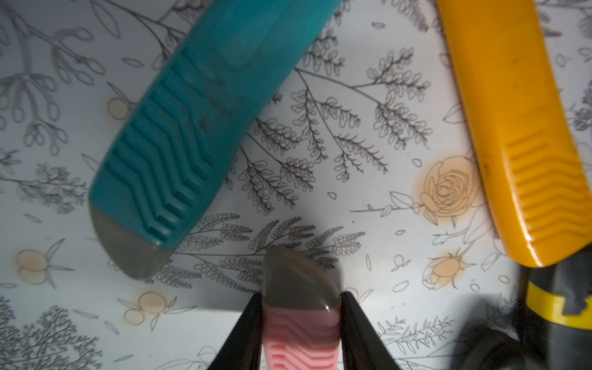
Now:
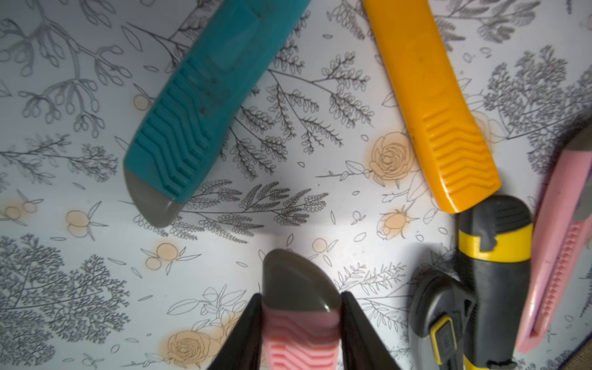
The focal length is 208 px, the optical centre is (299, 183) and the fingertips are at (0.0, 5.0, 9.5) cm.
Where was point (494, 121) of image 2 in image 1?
[584, 145]
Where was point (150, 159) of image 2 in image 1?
[126, 192]
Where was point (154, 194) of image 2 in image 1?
[132, 239]
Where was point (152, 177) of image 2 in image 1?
[128, 217]
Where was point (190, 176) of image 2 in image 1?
[183, 215]
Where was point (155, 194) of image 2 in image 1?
[134, 238]
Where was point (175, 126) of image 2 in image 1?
[162, 146]
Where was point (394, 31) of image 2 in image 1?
[479, 18]
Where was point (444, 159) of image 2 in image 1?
[530, 198]
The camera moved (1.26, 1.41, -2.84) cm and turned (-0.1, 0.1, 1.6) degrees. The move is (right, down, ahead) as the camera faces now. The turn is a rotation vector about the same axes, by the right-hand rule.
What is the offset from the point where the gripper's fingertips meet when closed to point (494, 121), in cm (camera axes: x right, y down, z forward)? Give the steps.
Same point in image 1: (584, 145)
Lens distortion: small
With the camera's turn undone = (584, 145) rotated by (0.1, -0.1, -1.6) degrees = (582, 137)
Disparity in x = 582 - 494 = 88 px
Pixels from centre = 582 - 299 = 283 px
Depth = (focal length × move right - pixels from centre × move ahead) / disparity = (208 × 1.26 - 283 × (-2.84)) / 88 = (262.08 - (-803.72)) / 88 = 1065.8 / 88 = 12.1 cm
Right of the camera ≈ 11.3 cm
Down from the camera ≈ -3.4 cm
Offset = (right, down, depth) - fingertips = (11.3, -3.4, 12.1) - (0.0, 5.0, 9.5) = (11.3, -8.4, 2.6) cm
If I closed now, would that point be between the fingertips? no
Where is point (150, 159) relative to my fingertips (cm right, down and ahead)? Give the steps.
Same point in image 1: (126, 192)
Lens distortion: small
With the camera's turn undone = (126, 192) rotated by (0.1, -0.1, -1.6) degrees = (126, 196)
Disparity in y = 196 - 159 = 37 px
Pixels from centre = 196 - 183 = 13 px
Depth = (focal length × move down - pixels from centre × move ahead) / disparity = (208 × 1.41 - 13 × (-2.84)) / 37 = (293.28 - (-36.92)) / 37 = 330.2 / 37 = 8.9 cm
Right of the camera = (x - centre x) × depth / focal length = (150 - 299) × 8.9 / 208 = -6.4 cm
Down from the camera = (y - centre y) × depth / focal length = (159 - 183) × 8.9 / 208 = -1.0 cm
Offset = (right, down, depth) - fingertips = (-6.4, -1.0, 8.9) - (0.0, 5.0, 9.5) = (-6.4, -6.0, -0.6) cm
If I closed now, would that point be between the fingertips? no
